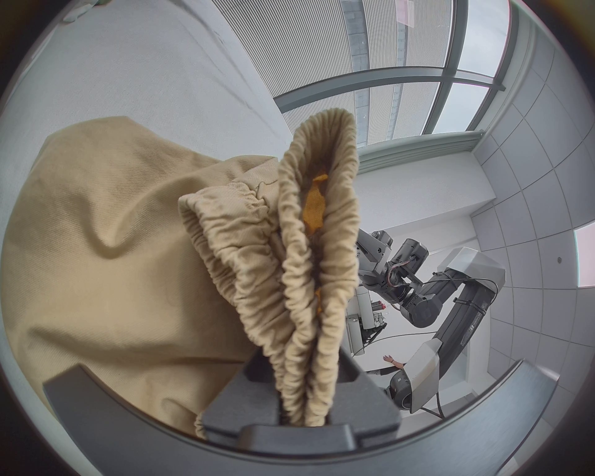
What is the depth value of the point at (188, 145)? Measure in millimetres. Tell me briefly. The point at (188, 145) is at a depth of 170mm.
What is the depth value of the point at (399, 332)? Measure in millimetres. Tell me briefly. The point at (399, 332) is at a depth of 2047mm.
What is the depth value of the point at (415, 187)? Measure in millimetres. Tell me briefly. The point at (415, 187) is at a depth of 1638mm.
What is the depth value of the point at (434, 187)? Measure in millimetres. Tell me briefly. The point at (434, 187) is at a depth of 1567mm.
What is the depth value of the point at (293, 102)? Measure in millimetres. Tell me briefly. The point at (293, 102) is at a depth of 971mm.
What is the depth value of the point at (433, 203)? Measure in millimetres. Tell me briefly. The point at (433, 203) is at a depth of 1564mm.
